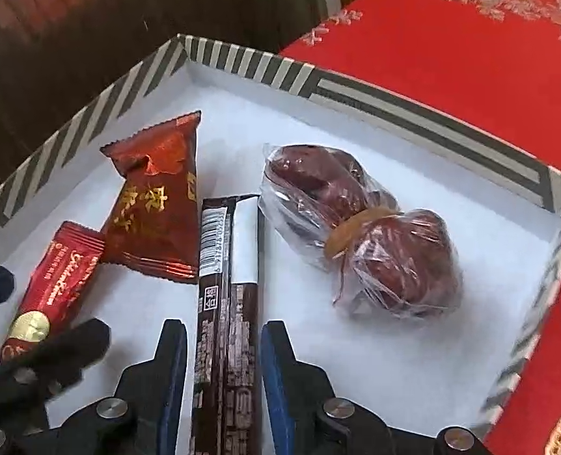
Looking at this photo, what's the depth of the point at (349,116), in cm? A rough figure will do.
It's about 18 cm away.

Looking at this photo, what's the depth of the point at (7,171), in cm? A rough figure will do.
It's about 32 cm away.

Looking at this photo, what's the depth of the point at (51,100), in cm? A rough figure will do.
It's about 33 cm away.

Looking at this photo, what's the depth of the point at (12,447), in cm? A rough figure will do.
It's about 6 cm away.

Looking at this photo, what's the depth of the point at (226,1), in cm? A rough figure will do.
It's about 44 cm away.

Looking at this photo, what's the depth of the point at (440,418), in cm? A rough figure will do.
It's about 12 cm away.

